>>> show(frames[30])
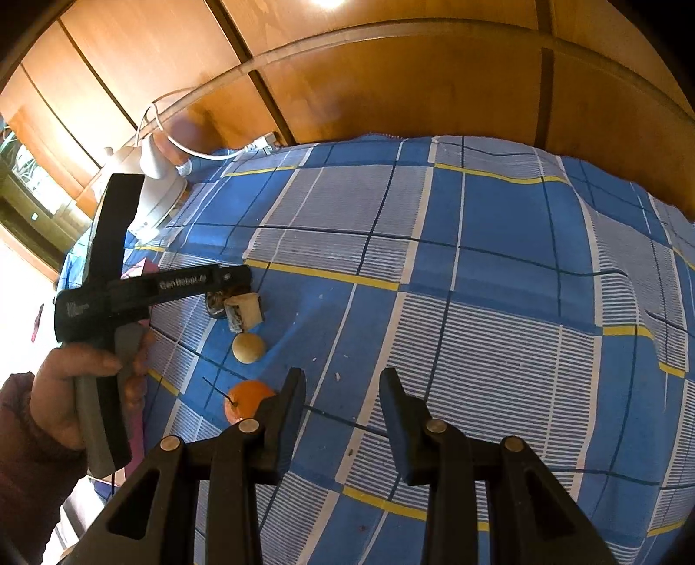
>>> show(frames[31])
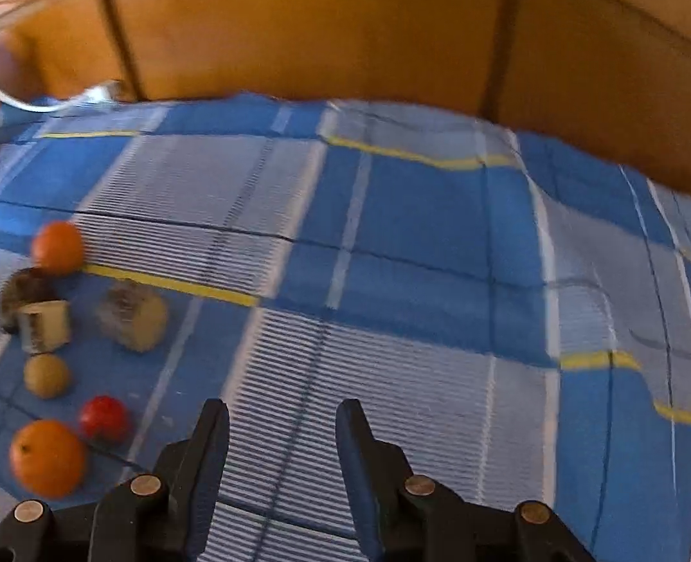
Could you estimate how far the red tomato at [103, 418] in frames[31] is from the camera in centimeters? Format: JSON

{"value_cm": 15.7}

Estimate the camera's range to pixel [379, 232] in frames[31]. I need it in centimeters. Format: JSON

{"value_cm": 25.8}

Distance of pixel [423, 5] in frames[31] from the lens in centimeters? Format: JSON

{"value_cm": 27.9}

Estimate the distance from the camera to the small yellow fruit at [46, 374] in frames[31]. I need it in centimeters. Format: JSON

{"value_cm": 16.7}

